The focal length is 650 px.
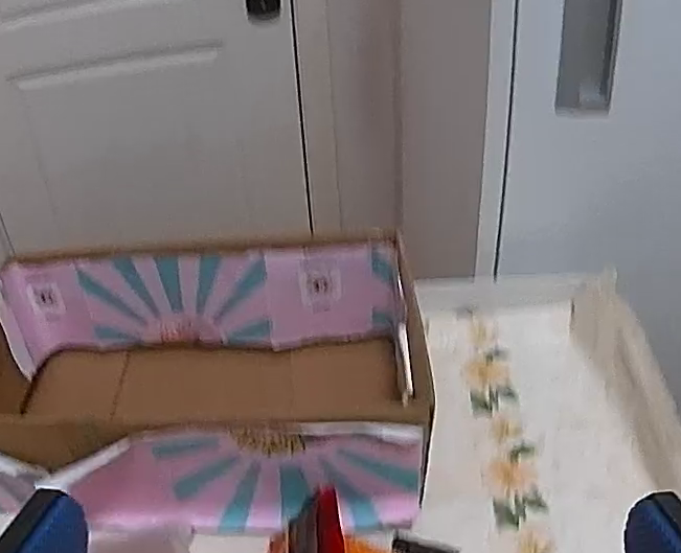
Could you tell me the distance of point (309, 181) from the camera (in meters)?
1.368

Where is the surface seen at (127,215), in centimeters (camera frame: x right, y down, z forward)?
(-48.3, -14.1, 140.1)

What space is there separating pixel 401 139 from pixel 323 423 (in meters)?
1.018

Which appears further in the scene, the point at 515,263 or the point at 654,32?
the point at 515,263

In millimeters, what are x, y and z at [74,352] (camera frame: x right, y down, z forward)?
(-225, 62, 509)

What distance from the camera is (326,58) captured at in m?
1.204

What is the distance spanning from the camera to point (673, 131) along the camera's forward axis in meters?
0.466

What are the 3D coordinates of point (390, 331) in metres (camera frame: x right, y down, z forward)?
(0.039, 0.043, 0.500)

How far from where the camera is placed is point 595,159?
0.482m

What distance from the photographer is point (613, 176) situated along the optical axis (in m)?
0.492

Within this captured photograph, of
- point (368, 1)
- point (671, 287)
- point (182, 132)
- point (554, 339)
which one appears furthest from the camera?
point (182, 132)

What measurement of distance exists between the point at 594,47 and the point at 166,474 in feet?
1.345

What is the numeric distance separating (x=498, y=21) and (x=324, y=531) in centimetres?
34.9

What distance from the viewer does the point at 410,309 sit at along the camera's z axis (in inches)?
15.33

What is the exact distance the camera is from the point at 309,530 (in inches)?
12.84

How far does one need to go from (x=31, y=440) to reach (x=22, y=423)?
0.041ft

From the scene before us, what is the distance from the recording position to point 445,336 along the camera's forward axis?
0.513 metres

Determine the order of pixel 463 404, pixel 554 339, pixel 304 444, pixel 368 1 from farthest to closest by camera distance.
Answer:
pixel 368 1, pixel 554 339, pixel 463 404, pixel 304 444

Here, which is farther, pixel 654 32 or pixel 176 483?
pixel 654 32

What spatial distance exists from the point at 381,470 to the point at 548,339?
22.1 cm

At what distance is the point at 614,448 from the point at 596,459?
18 millimetres

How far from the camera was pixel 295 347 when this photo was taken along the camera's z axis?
50.3 centimetres

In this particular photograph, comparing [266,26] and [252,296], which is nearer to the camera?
[252,296]
